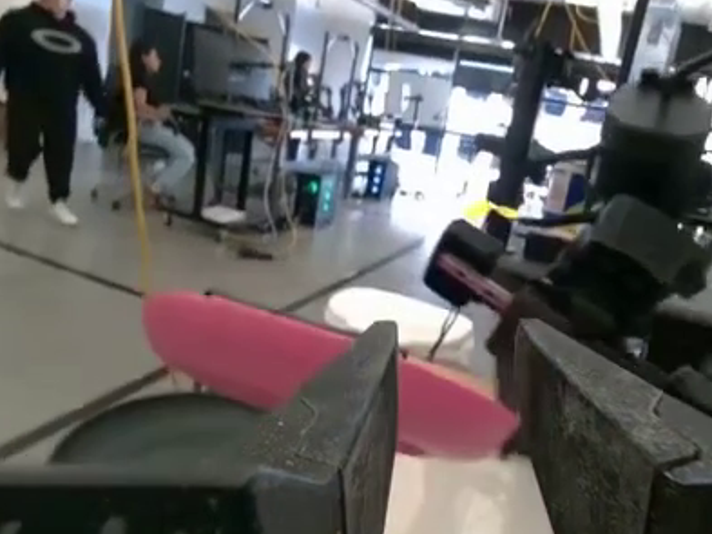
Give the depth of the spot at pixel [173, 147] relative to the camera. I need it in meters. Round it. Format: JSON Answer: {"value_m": 4.1}
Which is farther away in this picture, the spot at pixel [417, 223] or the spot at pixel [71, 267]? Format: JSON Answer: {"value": "spot at pixel [417, 223]"}
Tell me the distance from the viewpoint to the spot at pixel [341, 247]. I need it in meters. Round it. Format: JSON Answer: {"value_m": 4.3}
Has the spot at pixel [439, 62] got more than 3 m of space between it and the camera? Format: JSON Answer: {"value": true}
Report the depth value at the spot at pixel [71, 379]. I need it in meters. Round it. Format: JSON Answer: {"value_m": 2.2}
